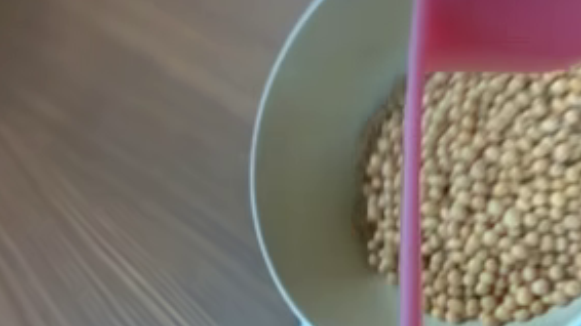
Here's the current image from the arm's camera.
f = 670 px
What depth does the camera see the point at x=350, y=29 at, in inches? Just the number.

11

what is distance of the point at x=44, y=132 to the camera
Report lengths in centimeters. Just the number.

61

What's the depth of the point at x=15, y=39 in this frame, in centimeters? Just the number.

67

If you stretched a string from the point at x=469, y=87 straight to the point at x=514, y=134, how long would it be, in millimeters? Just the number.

32

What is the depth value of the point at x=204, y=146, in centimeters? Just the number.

47

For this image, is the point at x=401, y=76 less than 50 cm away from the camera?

yes

